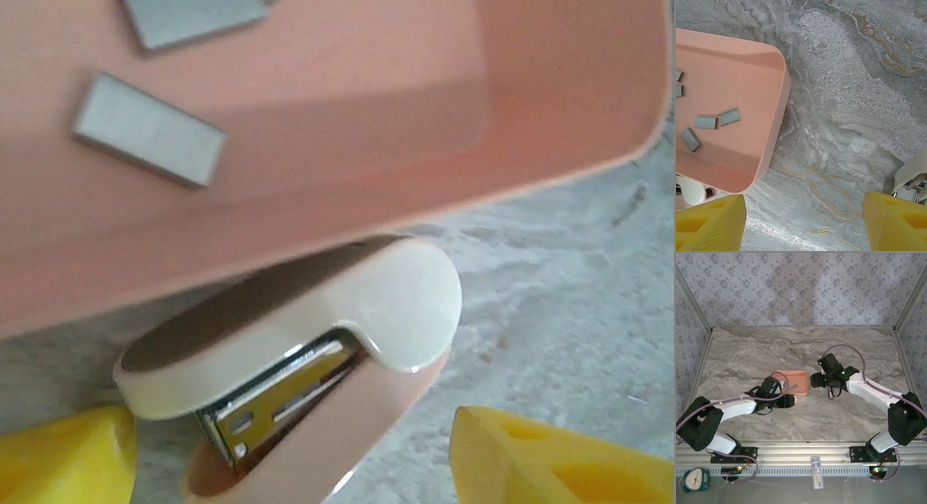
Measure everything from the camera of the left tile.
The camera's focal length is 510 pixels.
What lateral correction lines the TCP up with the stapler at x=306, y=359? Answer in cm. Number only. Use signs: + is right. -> 0.2
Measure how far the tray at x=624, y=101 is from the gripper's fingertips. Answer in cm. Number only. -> 10.2
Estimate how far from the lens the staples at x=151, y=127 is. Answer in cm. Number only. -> 9.5
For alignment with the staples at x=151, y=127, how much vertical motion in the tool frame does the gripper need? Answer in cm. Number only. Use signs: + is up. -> 5.0
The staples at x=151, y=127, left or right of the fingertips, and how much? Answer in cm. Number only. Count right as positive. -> -2.7
